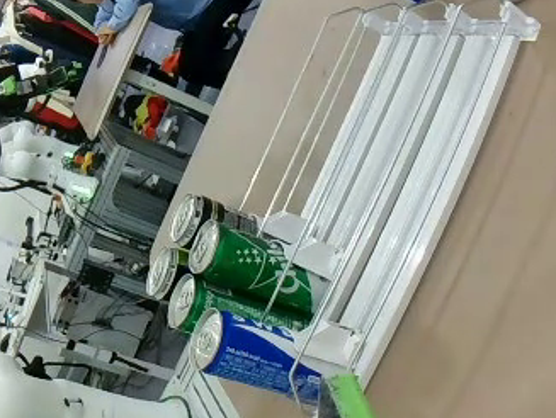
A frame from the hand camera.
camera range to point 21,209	3.8 metres
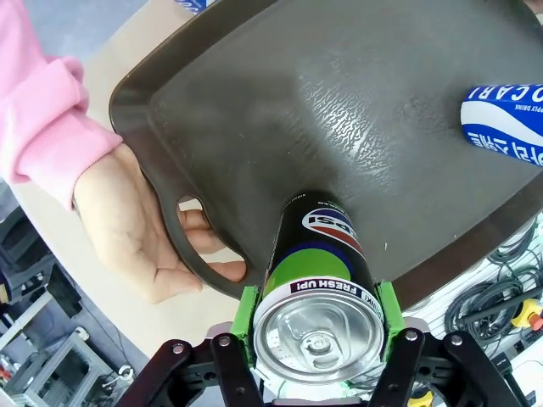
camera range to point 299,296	0.1 metres
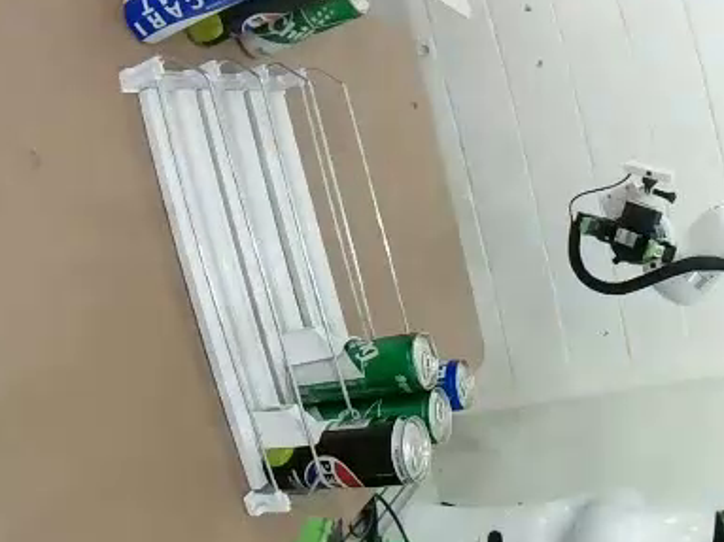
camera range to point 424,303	1.0 metres
